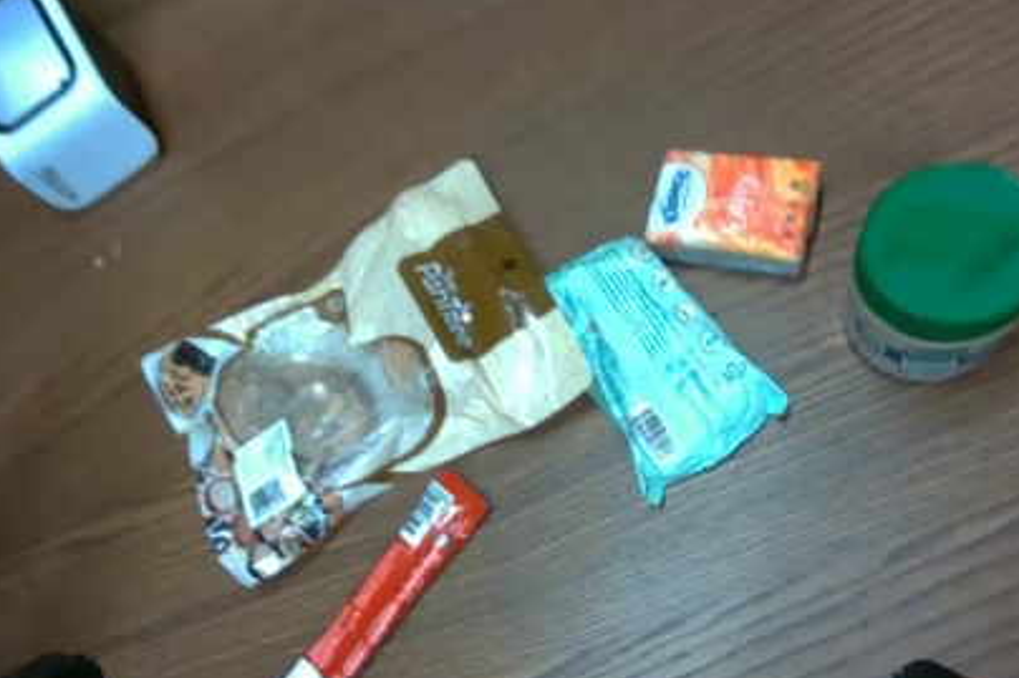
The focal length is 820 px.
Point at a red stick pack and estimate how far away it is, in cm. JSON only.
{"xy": [450, 507], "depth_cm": 41.9}
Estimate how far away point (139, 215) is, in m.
0.56
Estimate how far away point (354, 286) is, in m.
0.46
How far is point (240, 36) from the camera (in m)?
0.57
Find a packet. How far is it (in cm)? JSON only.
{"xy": [687, 394], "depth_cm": 38.2}
